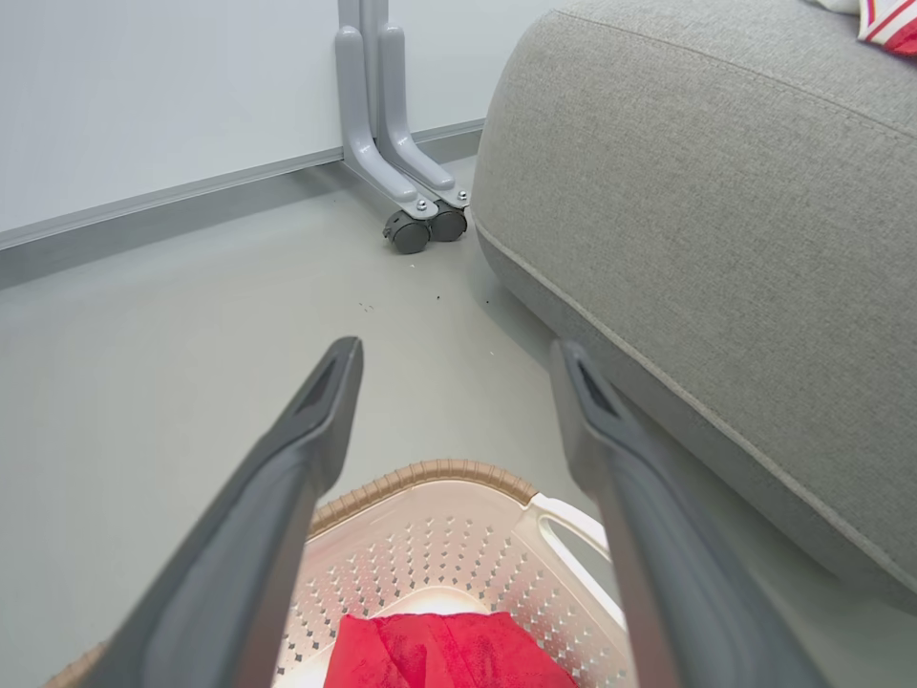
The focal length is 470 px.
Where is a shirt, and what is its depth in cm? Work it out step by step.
Pixel: (443, 649)
Endpoints: (332, 649), (543, 649)
Apparent span = 543 - 332 = 211 px
Actual span ≈ 12.9 cm
Distance = focal length * actual span / apparent span = 470 * 12.9 / 211 = 28.7 cm
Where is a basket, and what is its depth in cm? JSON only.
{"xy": [443, 536], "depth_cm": 30.0}
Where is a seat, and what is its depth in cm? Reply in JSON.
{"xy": [786, 240], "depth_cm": 27.2}
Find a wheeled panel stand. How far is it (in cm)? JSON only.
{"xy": [404, 191], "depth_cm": 64.3}
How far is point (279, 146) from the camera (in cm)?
64.0
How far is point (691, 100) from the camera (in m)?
0.303
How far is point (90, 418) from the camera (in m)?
0.435
